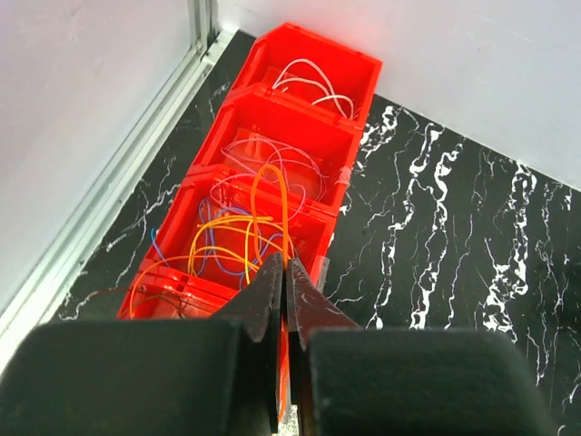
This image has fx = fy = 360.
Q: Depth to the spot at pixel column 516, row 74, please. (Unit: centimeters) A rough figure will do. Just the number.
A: 44
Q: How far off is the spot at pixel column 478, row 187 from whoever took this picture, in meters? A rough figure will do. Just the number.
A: 0.53
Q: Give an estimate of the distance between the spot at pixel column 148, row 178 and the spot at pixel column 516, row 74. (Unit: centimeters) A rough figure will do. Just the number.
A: 48
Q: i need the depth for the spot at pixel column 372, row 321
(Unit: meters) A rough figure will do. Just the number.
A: 0.44
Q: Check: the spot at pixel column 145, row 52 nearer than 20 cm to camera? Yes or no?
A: No.
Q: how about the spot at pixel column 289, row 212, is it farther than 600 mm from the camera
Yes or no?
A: No.
